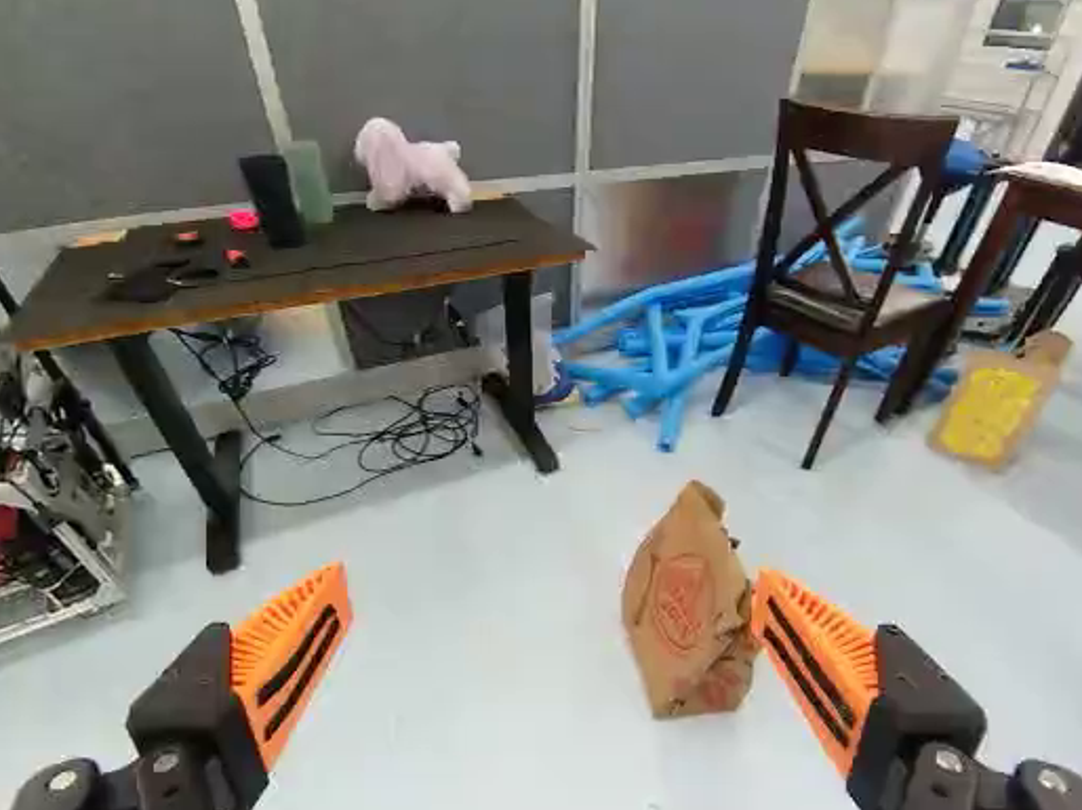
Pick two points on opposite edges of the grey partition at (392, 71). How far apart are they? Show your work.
Actual size ≈ 81.5 cm
Edge pixels: (276, 71), (575, 71)
Apparent size = 575 - 276 = 299 px
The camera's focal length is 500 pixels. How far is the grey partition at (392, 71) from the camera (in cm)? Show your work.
Distance from the camera = focal length × actual size / apparent size = 500 × 81.5 / 299 = 136.3 cm
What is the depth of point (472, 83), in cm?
138.8
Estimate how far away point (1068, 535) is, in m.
1.385
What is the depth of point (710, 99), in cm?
168.5
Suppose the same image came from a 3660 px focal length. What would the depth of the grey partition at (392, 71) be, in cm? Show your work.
Distance from the camera = focal length × actual size / apparent size = 3660 × 81.5 / 299 = 997.6 cm
